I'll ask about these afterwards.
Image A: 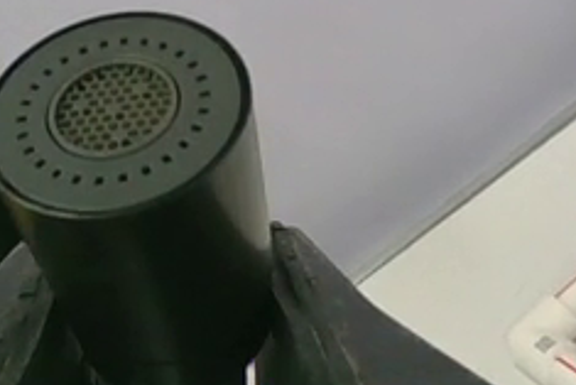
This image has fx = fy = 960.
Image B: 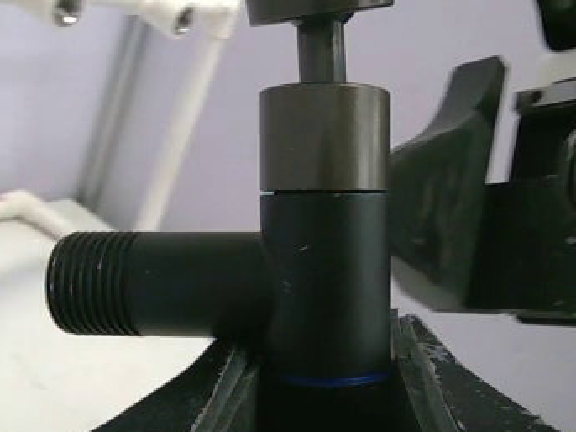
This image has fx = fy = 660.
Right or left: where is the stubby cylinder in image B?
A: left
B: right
A
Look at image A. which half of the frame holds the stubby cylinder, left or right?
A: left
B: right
A
